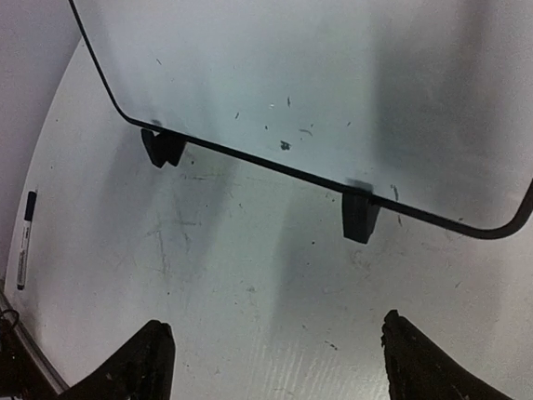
Input: What's the straight-line gap from fingertip to the small dark marker cap located at <31, 204>?
A) 44.5 cm
B) 79.3 cm
C) 25.0 cm
Output: A)
